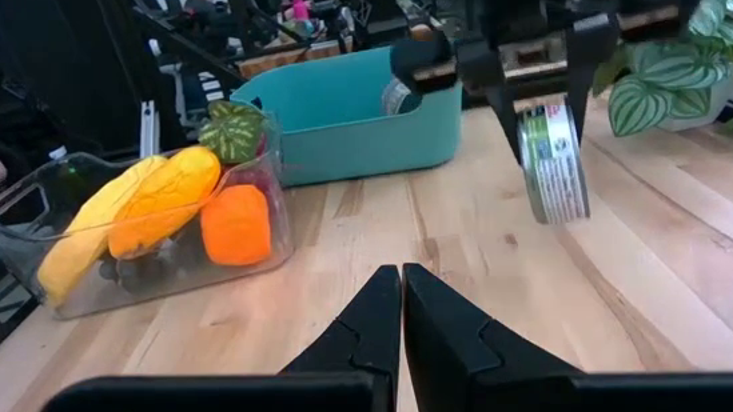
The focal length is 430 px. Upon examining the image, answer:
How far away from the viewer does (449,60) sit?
1.008 ft

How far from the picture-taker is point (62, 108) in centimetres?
71.7

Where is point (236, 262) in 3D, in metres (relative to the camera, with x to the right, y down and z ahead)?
(-0.114, 0.049, 0.382)

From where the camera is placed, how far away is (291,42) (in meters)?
1.736

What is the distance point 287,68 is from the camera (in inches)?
25.12

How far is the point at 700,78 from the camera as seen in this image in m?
0.409

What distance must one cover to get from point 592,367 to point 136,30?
0.695 metres

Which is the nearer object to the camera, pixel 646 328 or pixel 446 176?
pixel 646 328

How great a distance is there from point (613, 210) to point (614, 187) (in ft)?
0.132

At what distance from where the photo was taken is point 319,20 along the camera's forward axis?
5.570 feet

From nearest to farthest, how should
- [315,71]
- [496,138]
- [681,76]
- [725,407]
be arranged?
[725,407], [681,76], [496,138], [315,71]

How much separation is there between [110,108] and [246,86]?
0.948 ft

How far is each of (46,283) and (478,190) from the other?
404 mm

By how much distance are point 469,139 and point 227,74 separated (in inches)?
15.18

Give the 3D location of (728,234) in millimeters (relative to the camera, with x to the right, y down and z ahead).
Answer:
(268, 21, 320)

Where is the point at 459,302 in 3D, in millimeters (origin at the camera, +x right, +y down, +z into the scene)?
(18, 18, 83)

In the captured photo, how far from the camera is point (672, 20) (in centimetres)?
27.5

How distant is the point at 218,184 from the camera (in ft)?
1.222

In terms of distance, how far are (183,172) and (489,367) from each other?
346 millimetres

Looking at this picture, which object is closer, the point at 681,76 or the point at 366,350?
the point at 366,350

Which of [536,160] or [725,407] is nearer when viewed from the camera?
[725,407]

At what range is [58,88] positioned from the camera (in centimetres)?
70.0

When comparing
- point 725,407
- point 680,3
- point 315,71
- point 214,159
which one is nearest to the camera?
point 725,407
